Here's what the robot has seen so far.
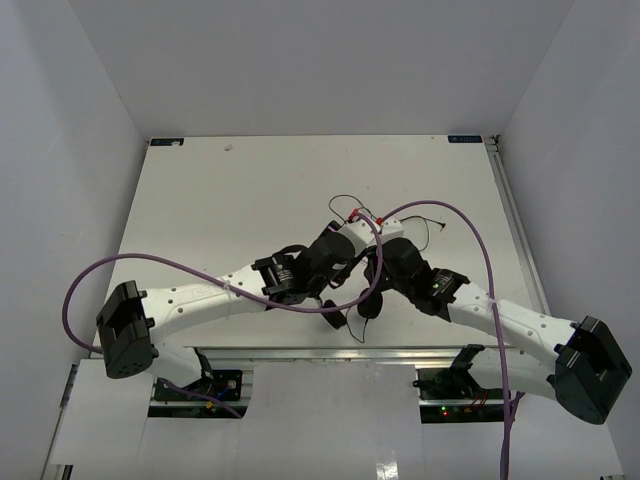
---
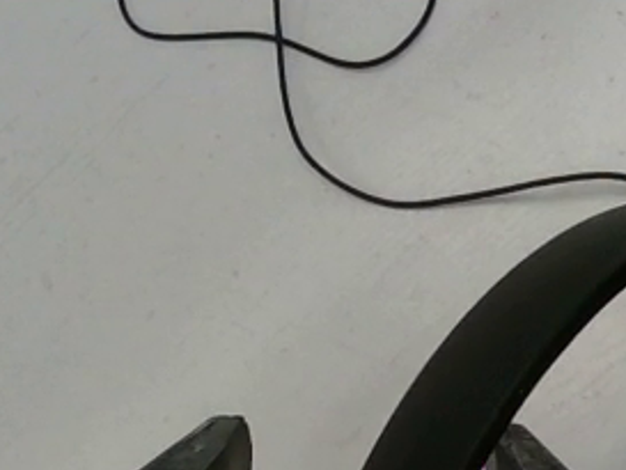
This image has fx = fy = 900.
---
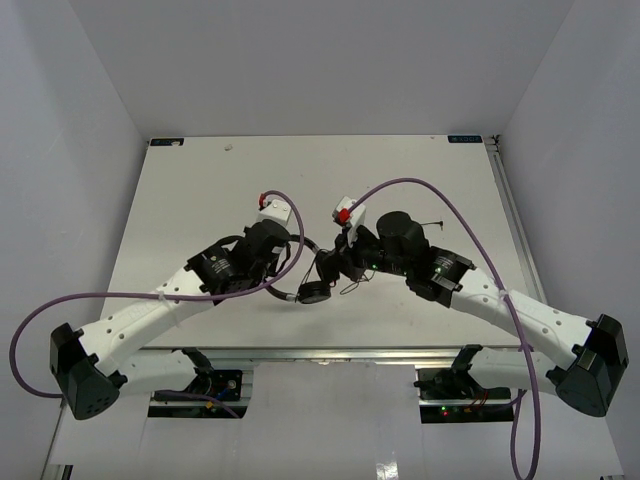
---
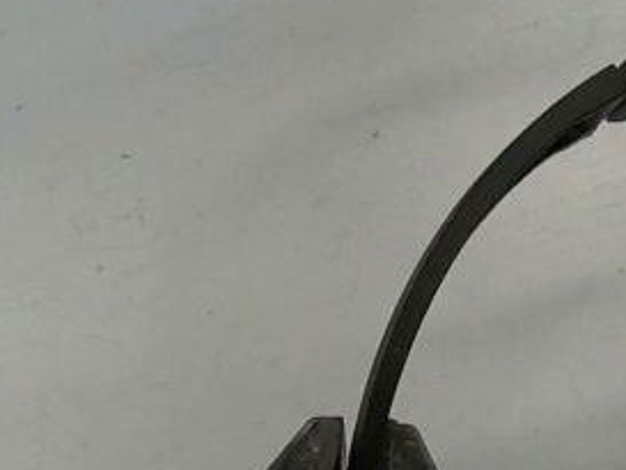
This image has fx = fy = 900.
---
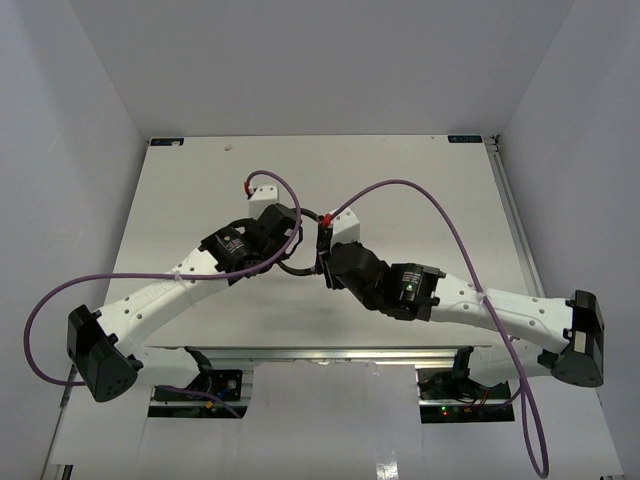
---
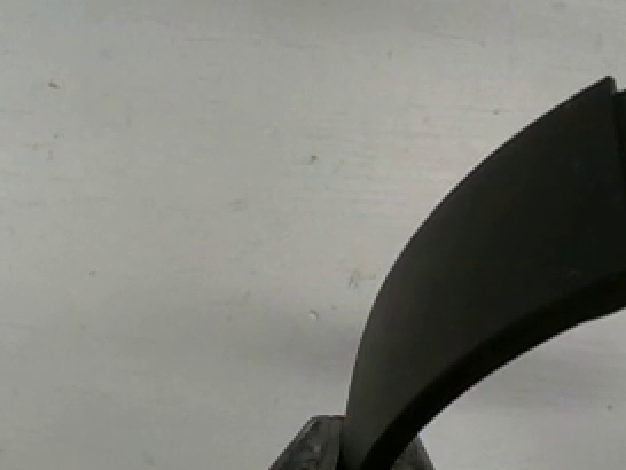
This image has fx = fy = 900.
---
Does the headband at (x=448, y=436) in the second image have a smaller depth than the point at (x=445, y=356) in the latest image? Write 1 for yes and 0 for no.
0
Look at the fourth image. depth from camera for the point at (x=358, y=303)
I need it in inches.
Approximately 12.8 in
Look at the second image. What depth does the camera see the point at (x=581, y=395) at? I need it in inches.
Approximately 12.0 in
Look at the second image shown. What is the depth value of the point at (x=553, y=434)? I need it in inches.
Approximately 12.0 in
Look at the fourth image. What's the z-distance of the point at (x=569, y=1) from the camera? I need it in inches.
Approximately 12.4 in
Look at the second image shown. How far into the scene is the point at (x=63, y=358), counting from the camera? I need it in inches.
Approximately 15.3 in
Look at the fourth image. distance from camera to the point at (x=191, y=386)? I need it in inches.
Approximately 13.3 in
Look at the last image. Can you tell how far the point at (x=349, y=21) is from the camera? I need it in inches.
Approximately 13.1 in
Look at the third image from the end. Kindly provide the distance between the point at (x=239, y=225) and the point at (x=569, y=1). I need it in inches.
Approximately 5.6 in
